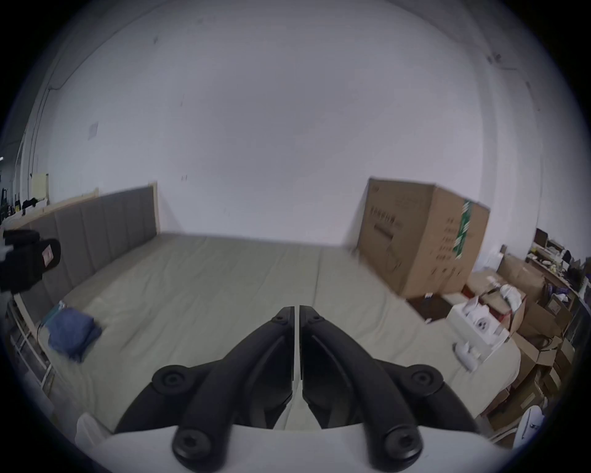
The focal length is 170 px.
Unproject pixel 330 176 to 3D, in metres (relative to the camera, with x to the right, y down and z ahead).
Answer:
(0.224, -0.383, 1.063)

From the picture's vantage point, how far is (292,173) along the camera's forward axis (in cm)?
104.6

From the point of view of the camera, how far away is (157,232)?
1052mm

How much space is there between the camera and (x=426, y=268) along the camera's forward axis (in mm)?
610

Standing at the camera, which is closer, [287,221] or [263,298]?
[263,298]

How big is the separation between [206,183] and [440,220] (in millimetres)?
1300

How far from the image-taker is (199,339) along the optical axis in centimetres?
37.9

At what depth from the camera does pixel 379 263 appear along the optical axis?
88.0 centimetres

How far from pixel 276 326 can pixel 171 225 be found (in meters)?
1.373

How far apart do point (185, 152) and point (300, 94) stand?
849 millimetres

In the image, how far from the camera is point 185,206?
106.4cm

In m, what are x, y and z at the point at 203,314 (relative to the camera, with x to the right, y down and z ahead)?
(-0.289, 0.246, 0.469)

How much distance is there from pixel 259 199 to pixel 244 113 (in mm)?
575

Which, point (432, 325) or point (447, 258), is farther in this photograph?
point (447, 258)

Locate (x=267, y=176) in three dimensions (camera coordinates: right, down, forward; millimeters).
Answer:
(-172, -378, 1044)

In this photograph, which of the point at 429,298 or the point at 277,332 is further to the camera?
the point at 429,298

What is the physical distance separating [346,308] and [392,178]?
973 mm

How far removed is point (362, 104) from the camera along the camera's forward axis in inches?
34.83

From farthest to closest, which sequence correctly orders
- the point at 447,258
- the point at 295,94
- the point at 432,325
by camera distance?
the point at 295,94 → the point at 447,258 → the point at 432,325

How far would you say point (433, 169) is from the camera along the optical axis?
1.036m

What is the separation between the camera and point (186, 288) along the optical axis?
566 millimetres

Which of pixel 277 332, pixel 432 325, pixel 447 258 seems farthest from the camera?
pixel 447 258

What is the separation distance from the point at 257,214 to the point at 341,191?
1.882ft
